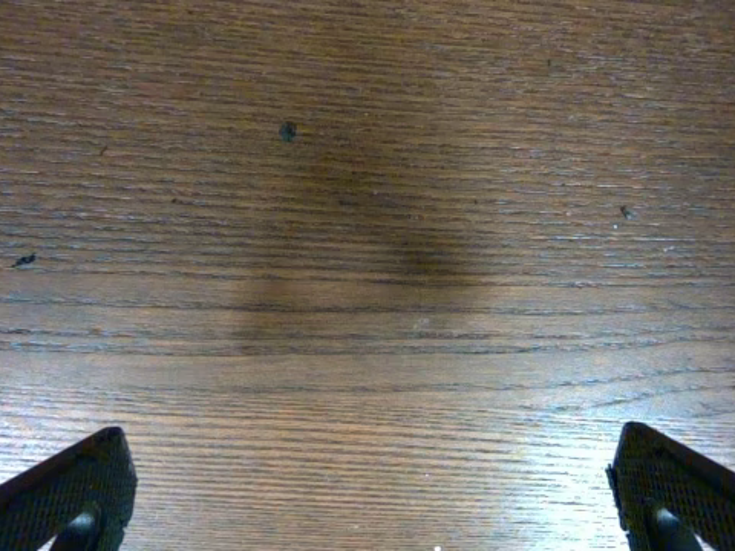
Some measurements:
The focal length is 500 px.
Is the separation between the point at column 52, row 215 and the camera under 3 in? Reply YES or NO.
NO

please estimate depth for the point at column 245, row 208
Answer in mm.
About 115 mm

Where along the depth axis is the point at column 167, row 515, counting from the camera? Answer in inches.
About 5.2 in

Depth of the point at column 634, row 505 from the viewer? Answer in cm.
About 8.8 cm

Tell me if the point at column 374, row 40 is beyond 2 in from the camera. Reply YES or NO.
YES

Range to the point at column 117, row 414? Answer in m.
About 0.125 m

